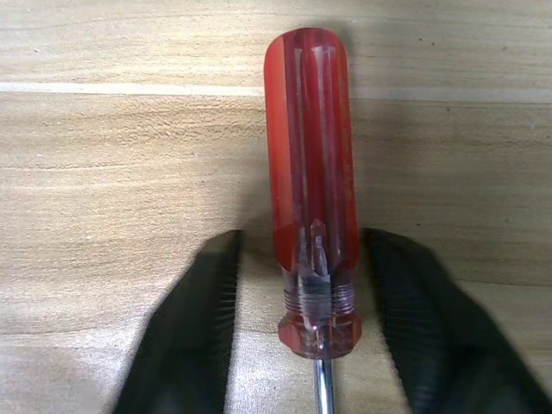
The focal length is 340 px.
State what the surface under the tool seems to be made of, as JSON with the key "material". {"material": "wood or wood-look laminate"}
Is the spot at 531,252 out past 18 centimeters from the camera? No
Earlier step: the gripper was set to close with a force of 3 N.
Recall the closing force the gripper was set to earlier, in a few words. 3 N
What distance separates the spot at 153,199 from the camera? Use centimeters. Roughly 11 centimeters.
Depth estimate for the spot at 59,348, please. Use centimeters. The spot at 59,348 sits about 11 centimeters away.
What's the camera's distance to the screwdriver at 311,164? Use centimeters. About 9 centimeters from the camera.
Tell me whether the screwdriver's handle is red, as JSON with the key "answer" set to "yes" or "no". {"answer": "yes"}
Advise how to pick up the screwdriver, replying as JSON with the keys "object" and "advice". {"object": "screwdriver", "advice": "Close the fingers on both sides of the handle and grip firmly, since it is smooth and rounded and could roll or slip."}
